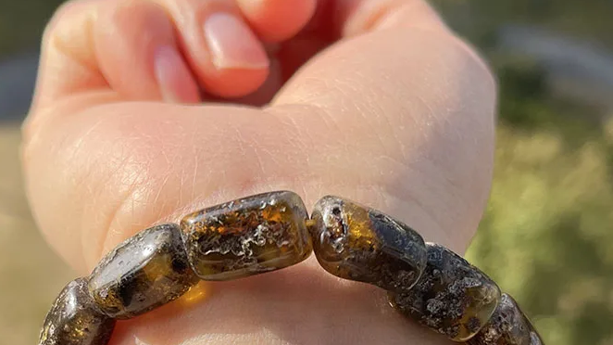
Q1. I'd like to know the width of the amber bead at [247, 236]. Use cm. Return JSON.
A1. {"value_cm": 1.0}

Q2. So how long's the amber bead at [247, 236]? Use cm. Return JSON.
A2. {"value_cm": 1.6}

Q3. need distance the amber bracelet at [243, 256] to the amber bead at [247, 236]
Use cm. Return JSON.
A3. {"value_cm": 0.3}

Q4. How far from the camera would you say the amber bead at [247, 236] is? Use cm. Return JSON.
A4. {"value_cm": 14.8}

